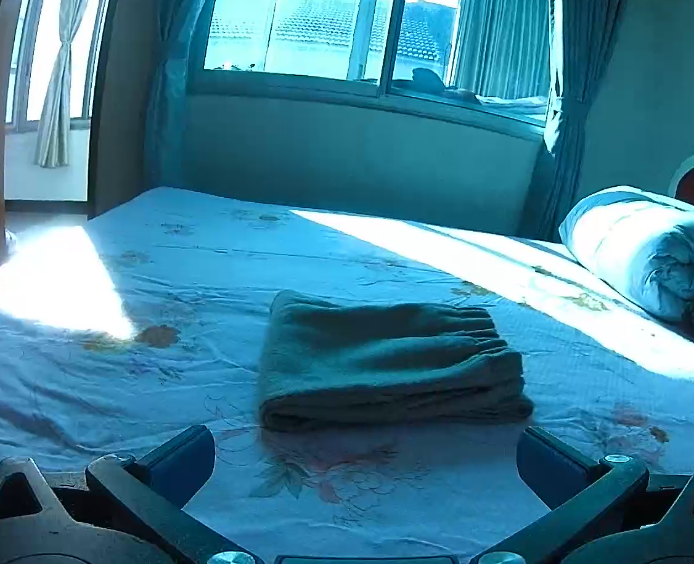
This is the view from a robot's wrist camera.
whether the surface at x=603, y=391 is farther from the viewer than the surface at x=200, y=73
no
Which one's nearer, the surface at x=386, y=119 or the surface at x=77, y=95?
the surface at x=386, y=119
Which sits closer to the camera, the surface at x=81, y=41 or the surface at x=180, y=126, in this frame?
the surface at x=180, y=126
